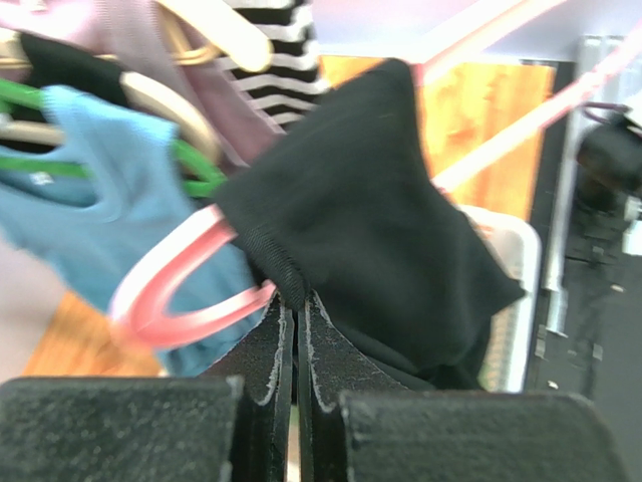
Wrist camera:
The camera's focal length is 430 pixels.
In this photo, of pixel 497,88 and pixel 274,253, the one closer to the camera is pixel 274,253.
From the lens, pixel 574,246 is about 592 millimeters away.
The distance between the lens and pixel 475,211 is 530 millimeters.
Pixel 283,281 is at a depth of 125 millimeters.
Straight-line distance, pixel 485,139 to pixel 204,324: 643 millimeters.
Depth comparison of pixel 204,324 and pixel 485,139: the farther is pixel 485,139.
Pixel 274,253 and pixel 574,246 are 584 millimeters apart.
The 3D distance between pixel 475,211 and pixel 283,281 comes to 453 millimeters.
